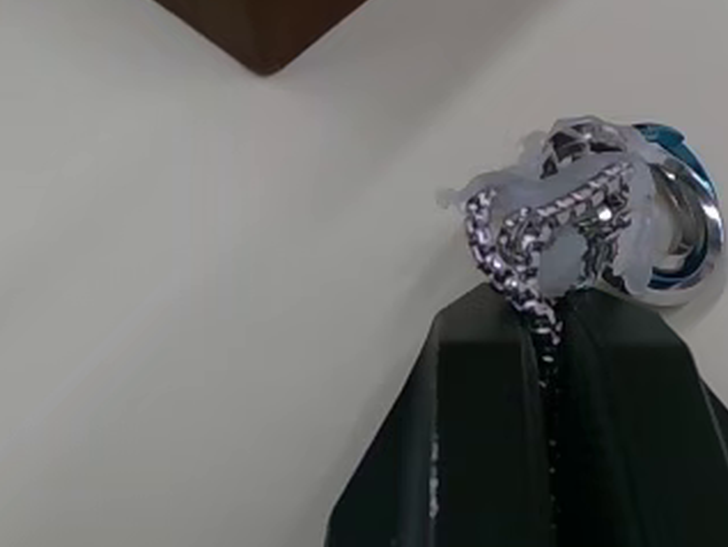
Prompt: What's the z-distance of the point at 354,122 from the camera?
(A) 68 mm (B) 117 mm
Response: B

Prompt: How far from the camera would you say the blue inset at 687,157 is?
(A) 26 mm (B) 52 mm (C) 209 mm (D) 104 mm
Response: D

Prompt: Can you tell how far the point at 403,134 is from the camera?
(A) 53 mm (B) 78 mm (C) 115 mm (D) 36 mm
Response: C

Prompt: 70 mm: is the point at 70,476 farther than that from the camera?
(A) Yes (B) No
Response: A

Prompt: What is the depth value of the point at 260,104?
(A) 46 mm (B) 74 mm (C) 120 mm
Response: C

